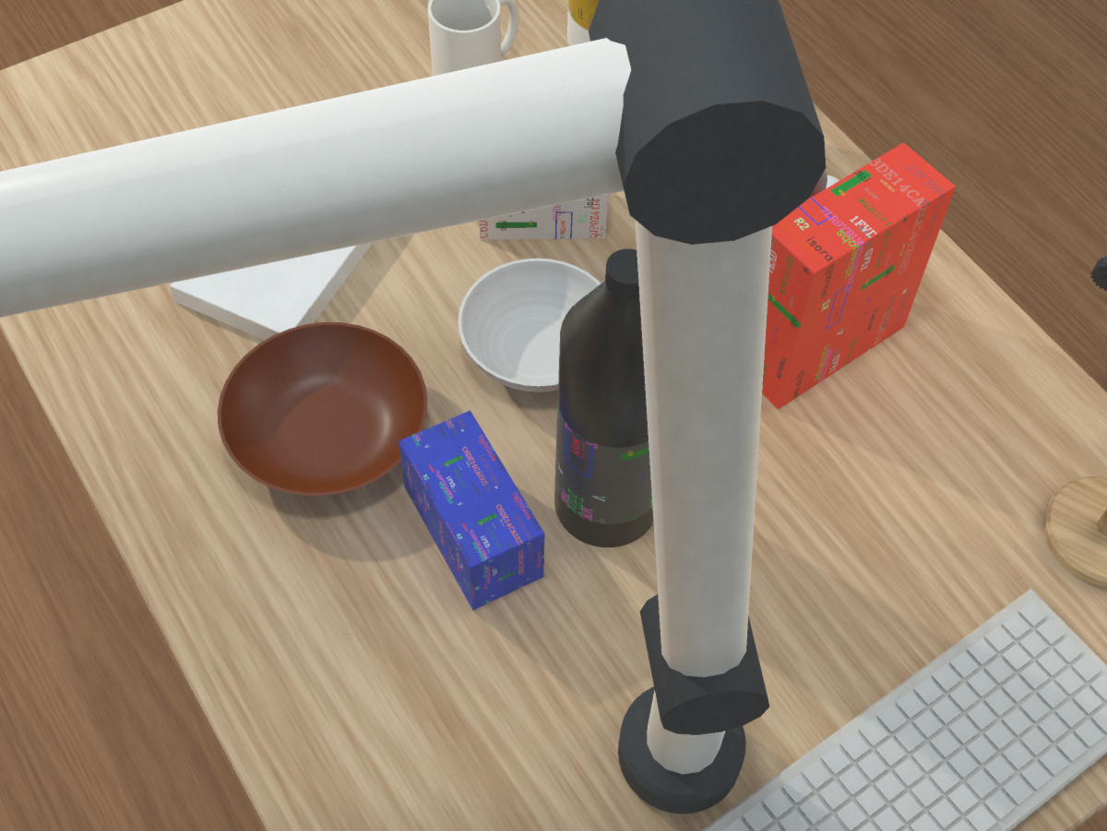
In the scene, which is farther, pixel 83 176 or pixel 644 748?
pixel 644 748

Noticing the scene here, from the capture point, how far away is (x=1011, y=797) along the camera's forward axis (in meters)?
1.064

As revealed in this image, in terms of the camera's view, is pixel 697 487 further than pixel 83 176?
Yes

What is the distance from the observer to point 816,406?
1.272m

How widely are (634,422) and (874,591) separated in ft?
0.922

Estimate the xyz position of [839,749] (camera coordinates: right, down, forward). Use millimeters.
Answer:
(214, 250, 1082)

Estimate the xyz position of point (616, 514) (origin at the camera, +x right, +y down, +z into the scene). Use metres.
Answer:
(0.050, 0.079, 1.146)

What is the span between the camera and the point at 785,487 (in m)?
1.227

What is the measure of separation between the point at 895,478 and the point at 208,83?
2.608 ft

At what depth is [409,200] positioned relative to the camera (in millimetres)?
516

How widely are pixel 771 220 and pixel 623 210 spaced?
34.78 inches

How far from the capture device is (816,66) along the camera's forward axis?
9.181 ft

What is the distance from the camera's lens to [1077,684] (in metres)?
1.114

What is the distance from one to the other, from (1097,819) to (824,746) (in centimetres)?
110.1

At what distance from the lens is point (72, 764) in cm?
201.1

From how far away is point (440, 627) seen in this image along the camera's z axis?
1.150 metres

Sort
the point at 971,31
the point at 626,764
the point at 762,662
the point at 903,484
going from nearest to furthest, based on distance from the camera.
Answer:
the point at 626,764 → the point at 762,662 → the point at 903,484 → the point at 971,31
